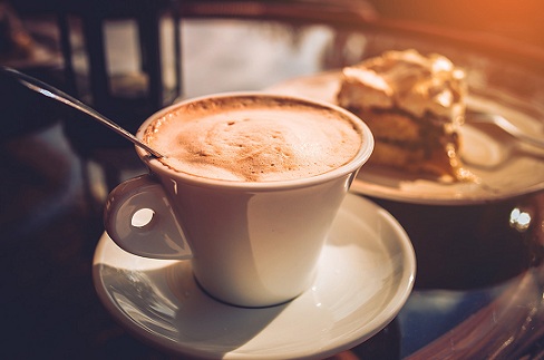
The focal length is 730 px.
gripper aperture needed for the white ceramic cup near (234, 220)? Answer in cm.
Answer: For the white ceramic cup near (234, 220), the width is 8.9 centimeters.
What is the real-world size of the rim of cup near (262, 185) at its longest? Answer in cm.
Answer: The longest side of the rim of cup near (262, 185) is approximately 8.9 centimeters.
Along its longest axis, how long is the coffee crema near (254, 138)? Answer in cm.
Answer: End to end, the coffee crema near (254, 138) spans about 8.8 centimeters.
